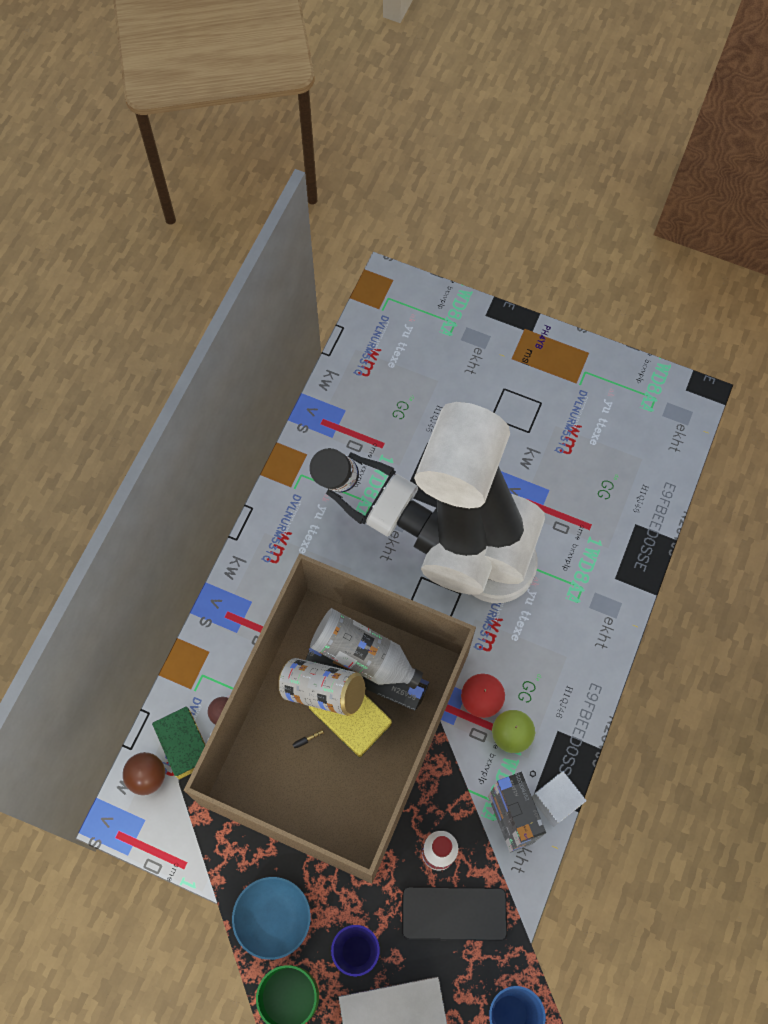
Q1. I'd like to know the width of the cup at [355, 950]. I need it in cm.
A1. Looks like 7 centimeters.

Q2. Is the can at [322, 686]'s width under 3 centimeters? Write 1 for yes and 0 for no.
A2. 0

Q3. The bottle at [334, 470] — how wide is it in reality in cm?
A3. Probably around 6 centimeters.

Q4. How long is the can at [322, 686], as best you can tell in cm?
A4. close to 13 centimeters

